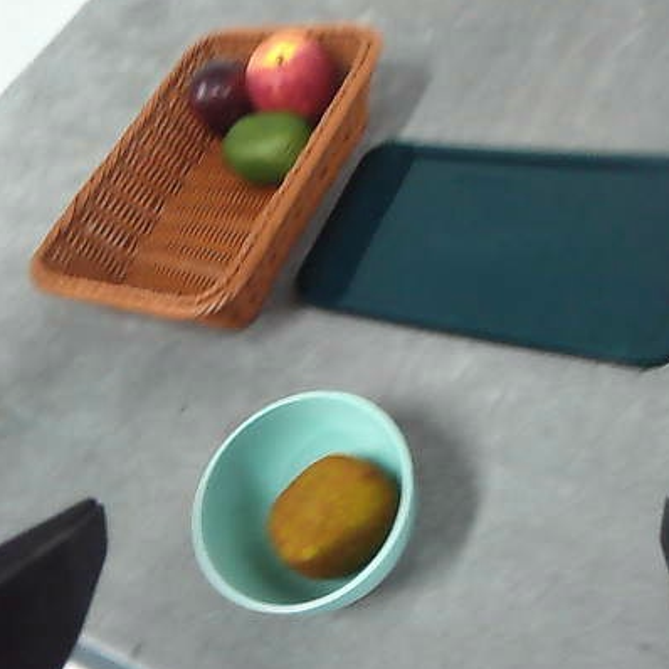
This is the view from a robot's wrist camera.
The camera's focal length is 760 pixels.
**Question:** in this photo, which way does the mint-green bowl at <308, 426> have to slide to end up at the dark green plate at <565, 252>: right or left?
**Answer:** right

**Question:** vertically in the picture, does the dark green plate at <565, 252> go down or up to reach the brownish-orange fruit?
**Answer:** down

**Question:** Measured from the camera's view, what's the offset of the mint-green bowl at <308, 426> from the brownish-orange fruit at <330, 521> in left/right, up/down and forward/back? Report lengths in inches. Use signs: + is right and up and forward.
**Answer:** [-0.6, +1.8, +1.6]

